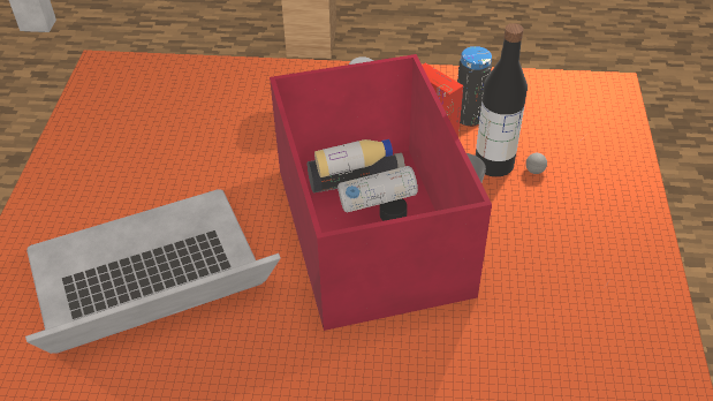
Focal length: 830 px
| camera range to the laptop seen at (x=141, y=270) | 1.40 m. |
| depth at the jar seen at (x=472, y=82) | 1.58 m. |
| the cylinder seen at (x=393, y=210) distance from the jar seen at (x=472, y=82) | 0.31 m. |
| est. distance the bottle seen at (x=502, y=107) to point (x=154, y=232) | 0.64 m. |
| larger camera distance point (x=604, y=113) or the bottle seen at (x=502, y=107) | Point (x=604, y=113). |
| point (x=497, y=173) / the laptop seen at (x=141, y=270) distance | 0.67 m. |
